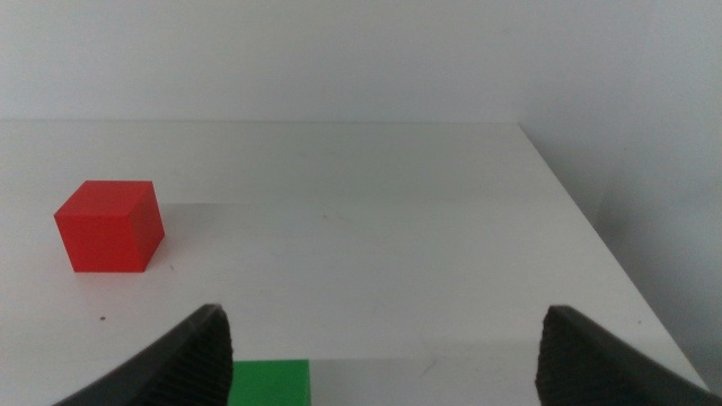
Input: The green cube located at (269, 381) sideways from the fingers: how far?
Output: 4.7 cm to the left
Input: Lateral offset direction of the red cube located at (108, 226) relative to the TCP: left or right?
Output: left
Input: In the wrist camera image, does the gripper need to move up or down to point straight at the green cube located at (269, 381)?
Output: down
Input: gripper pushed 44 cm where it points... still short of the red cube located at (108, 226)? Reply YES or NO.
Output: NO
Input: How far does the arm still need to advance before the fingertips are even with the green cube located at (269, 381)?
Output: 8.7 cm
